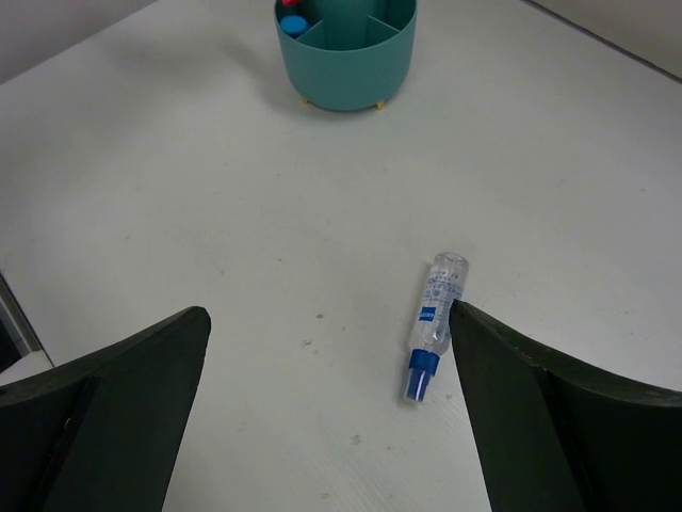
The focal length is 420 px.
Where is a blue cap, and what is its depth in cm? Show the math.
Position in the image: (422, 362)
Opposite edges: (413, 399), (426, 351)
Apparent span = sqrt((426 - 413)**2 + (399 - 351)**2) = 50 px
Physical span ~ 3.8 cm
Distance from the camera = focal length * physical span / apparent span = 420 * 3.8 / 50 = 31.9 cm
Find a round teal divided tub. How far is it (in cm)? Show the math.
Position in the image: (348, 63)
Opposite edges: (282, 55), (410, 55)
Apparent span = 410 - 282 = 128 px
Physical span ~ 13.5 cm
Distance from the camera = focal length * physical span / apparent span = 420 * 13.5 / 128 = 44.3 cm
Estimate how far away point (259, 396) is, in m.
0.355
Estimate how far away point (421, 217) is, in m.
0.423
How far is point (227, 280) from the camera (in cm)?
40.4
